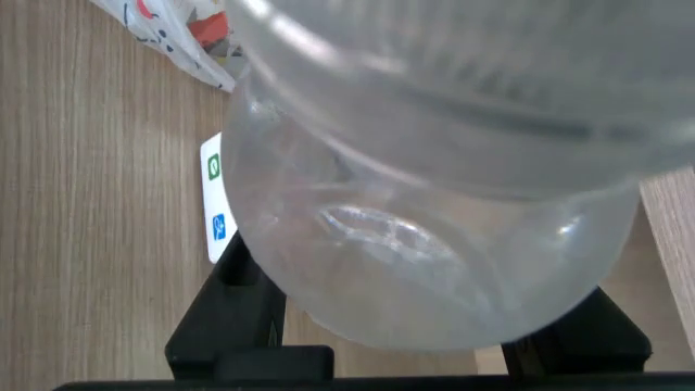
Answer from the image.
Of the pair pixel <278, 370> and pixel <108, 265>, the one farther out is pixel <108, 265>.
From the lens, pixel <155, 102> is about 28.7 centimetres away.
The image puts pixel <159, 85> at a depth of 29.2 centimetres.
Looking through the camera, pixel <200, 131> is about 30.8 centimetres away.
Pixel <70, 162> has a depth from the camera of 23.7 centimetres.
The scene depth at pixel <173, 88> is 30.0 centimetres.
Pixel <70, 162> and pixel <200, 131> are 9.8 centimetres apart.
